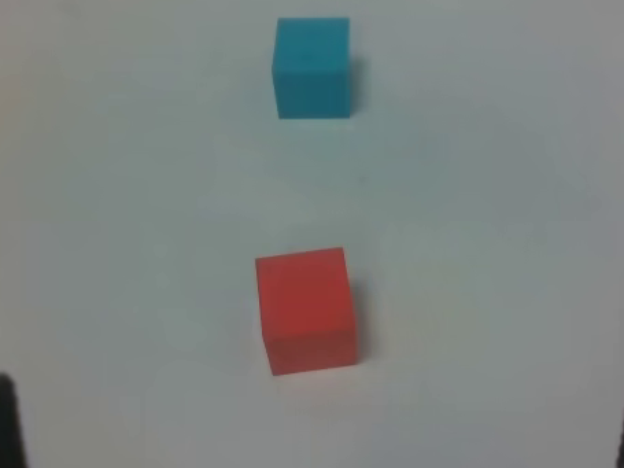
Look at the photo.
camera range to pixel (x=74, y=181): 18 in
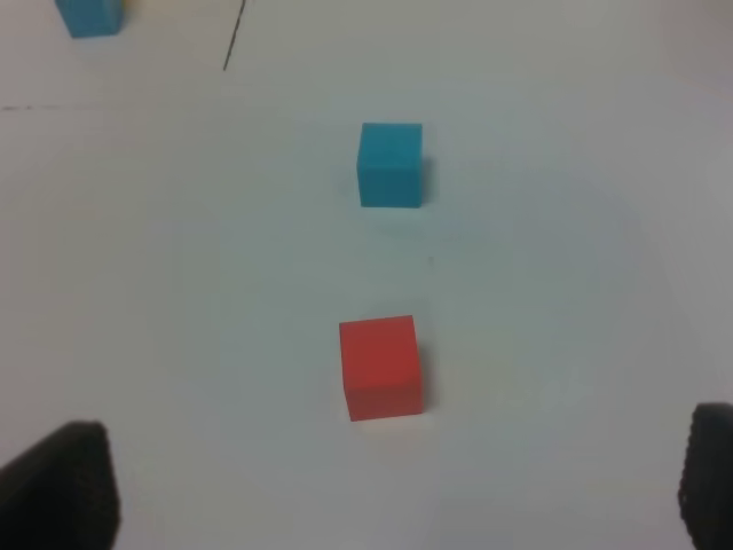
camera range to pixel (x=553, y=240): 18 in
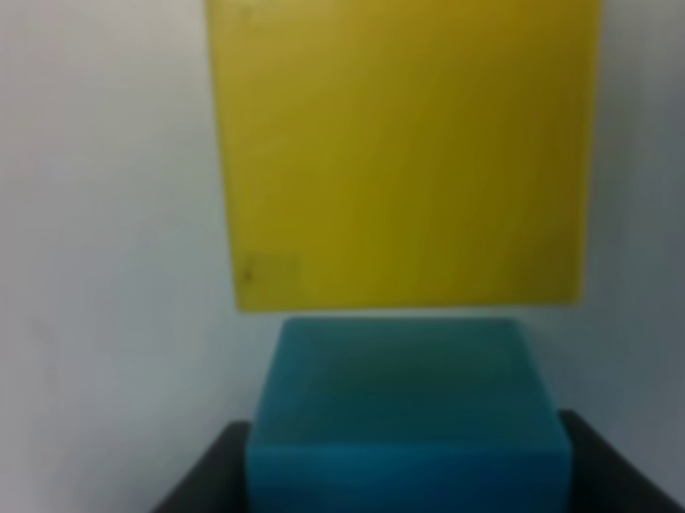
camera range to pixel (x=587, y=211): 5 in
